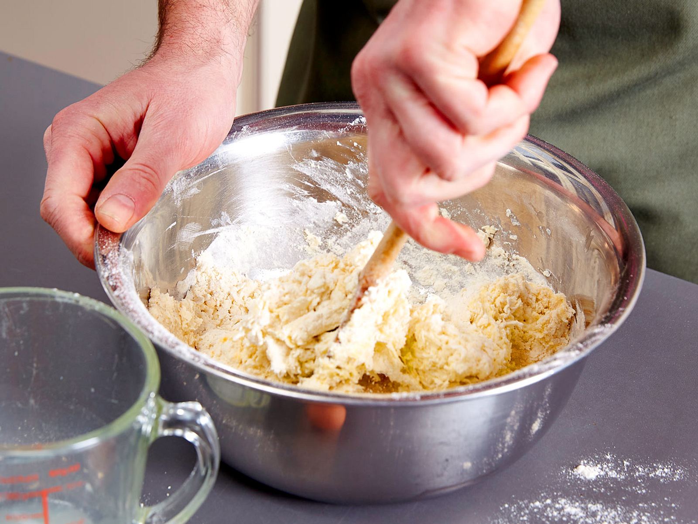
**camera to the dough at (371, 333) distance pls**
54.4 centimetres

**camera to the spot at pixel (177, 24) distance pls**
73.6 centimetres

**camera to the spot at pixel (681, 151) distance pls**
74.1 centimetres

**camera to the spot at pixel (525, 160) distance pls**
64.2 centimetres

**camera to the spot at pixel (164, 262) distance pls**
62.7 centimetres

**Can you estimate how far the spot at pixel (177, 24) is from the dough at (371, 333)?**
30.8 centimetres

**The spot at pixel (681, 151) is how far from the spot at pixel (525, 160)?**
16.0 centimetres

